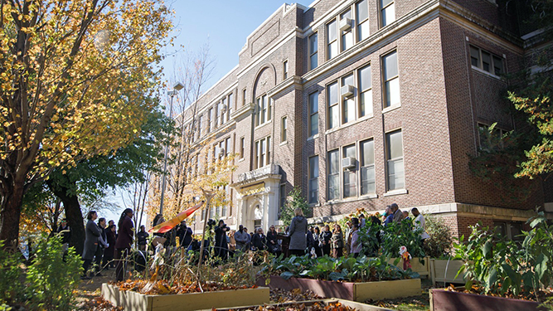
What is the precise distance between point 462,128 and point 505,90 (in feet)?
12.1

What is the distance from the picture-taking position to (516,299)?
4262 millimetres

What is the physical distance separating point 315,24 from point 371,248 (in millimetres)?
17534

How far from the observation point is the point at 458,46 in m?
16.9

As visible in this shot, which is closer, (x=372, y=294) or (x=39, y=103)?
(x=372, y=294)

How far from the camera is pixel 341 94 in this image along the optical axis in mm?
21000

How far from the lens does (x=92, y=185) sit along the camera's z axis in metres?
17.6

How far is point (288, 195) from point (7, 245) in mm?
16124

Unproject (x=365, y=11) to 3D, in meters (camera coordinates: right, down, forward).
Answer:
(4.56, -7.42, 21.02)

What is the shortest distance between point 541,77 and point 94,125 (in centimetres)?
1591

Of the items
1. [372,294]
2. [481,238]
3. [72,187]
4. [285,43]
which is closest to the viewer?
[481,238]

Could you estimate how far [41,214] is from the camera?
101 ft

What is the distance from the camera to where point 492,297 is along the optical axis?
14.7 ft

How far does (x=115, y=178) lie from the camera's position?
17594 millimetres

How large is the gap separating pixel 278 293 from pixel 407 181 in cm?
1036

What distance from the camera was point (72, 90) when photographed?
32.0 ft

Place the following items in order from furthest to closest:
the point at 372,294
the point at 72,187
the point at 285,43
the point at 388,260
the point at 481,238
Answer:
the point at 285,43
the point at 72,187
the point at 388,260
the point at 372,294
the point at 481,238

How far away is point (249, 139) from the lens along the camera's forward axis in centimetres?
2944

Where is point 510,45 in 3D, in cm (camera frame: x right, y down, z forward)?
(1093, -515, 1909)

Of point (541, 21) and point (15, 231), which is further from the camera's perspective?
point (541, 21)

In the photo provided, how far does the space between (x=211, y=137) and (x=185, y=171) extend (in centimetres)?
869

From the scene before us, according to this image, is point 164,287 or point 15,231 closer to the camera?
point 164,287

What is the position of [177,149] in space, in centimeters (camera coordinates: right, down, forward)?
(-717, -42, 2944)
